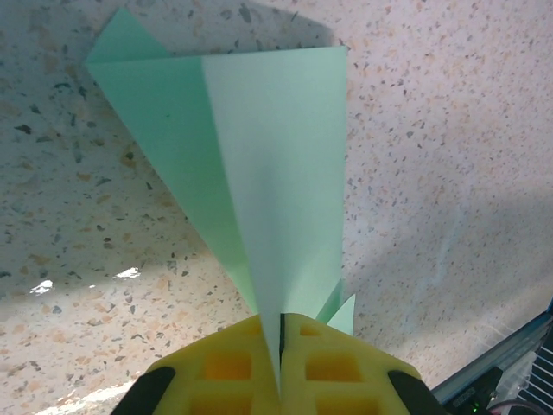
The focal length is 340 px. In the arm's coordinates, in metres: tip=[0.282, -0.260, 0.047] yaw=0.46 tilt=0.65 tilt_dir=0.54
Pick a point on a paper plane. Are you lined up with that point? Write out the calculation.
Paper plane: at (268, 147)
Going straight down, the gripper lands at: (221, 270)
Offset right in the picture ≈ 0.019 m
Offset up in the picture ≈ 0.042 m
Picture right, in the arm's axes = (cos(yaw), sin(yaw)) = (cos(0.46), sin(0.46)) = (0.896, 0.444)
Picture up, in the arm's axes = (-sin(yaw), cos(yaw)) = (-0.444, 0.896)
Move = offset right × picture right + offset up × picture up = 0.019 × (0.896, 0.444) + 0.042 × (-0.444, 0.896) = (-0.002, 0.046) m
Target = tip + move = (0.282, -0.260) + (-0.002, 0.046) = (0.280, -0.214) m
Length of the move = √((-0.002)² + 0.046²) = 0.046 m
Lined up (within 0.02 m)? 0.046 ≥ 0.02, so no
